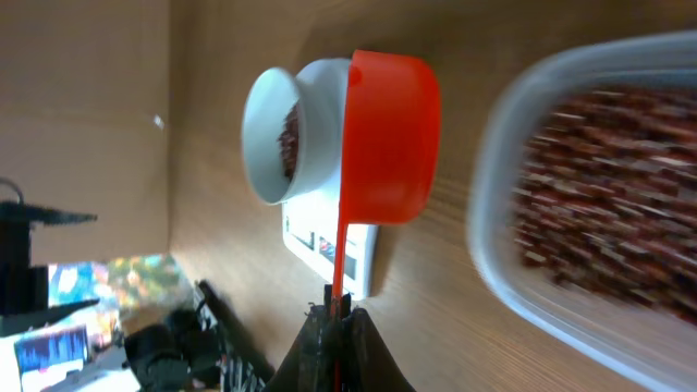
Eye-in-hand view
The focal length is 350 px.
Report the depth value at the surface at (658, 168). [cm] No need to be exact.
Approximately 14 centimeters
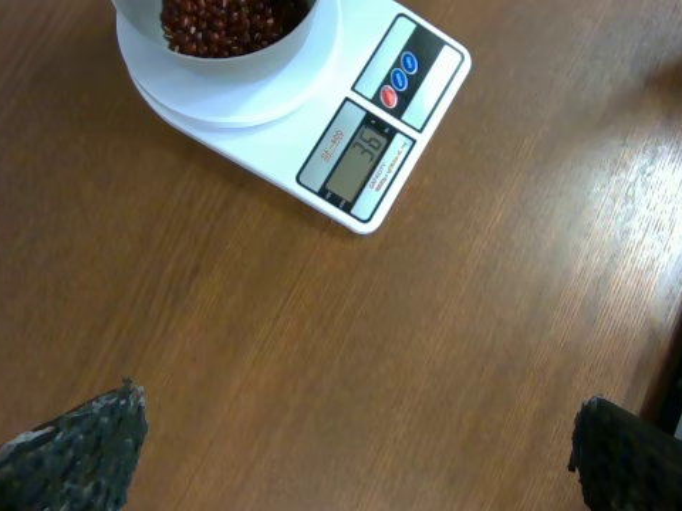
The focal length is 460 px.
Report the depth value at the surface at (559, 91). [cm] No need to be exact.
Approximately 33 centimeters
